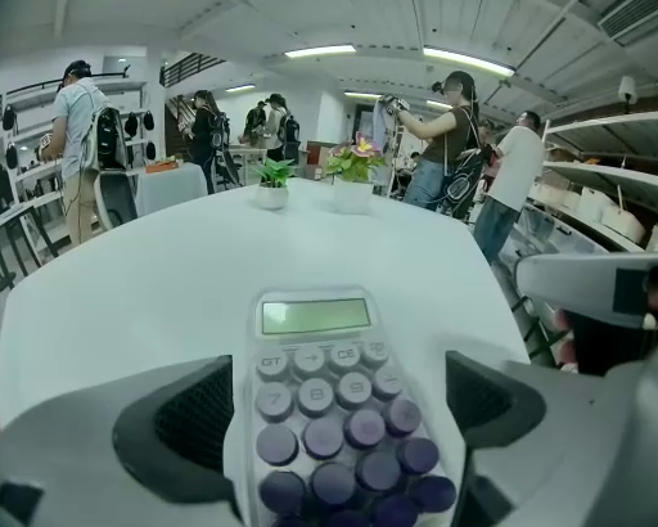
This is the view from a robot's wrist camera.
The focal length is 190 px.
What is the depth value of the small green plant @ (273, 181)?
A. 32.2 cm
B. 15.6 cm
A
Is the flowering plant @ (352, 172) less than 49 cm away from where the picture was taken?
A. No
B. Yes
B
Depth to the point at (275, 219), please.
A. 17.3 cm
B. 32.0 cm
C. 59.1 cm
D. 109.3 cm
B
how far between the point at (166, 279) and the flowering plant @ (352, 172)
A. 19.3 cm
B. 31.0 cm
B
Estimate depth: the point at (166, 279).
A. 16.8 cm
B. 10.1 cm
A
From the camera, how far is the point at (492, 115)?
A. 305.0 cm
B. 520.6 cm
A
